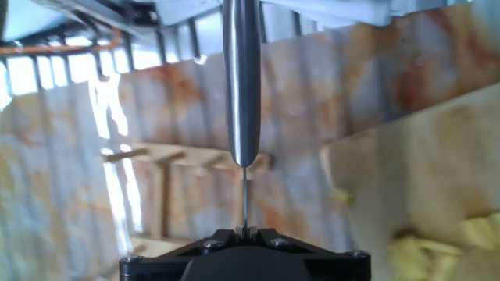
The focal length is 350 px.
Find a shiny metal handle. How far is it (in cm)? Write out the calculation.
Position in the image: (242, 39)
Edge pixels: (227, 83), (260, 82)
Size in pixels = sqrt((260 - 227)**2 + (83 - 82)**2) = 33 px
True size ~ 1.4 cm
Depth = focal length * true size / size in pixels = 350 * 1.4 / 33 = 14.8 cm
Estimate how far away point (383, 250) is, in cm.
38.0
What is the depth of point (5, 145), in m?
0.441
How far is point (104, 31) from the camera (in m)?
0.389
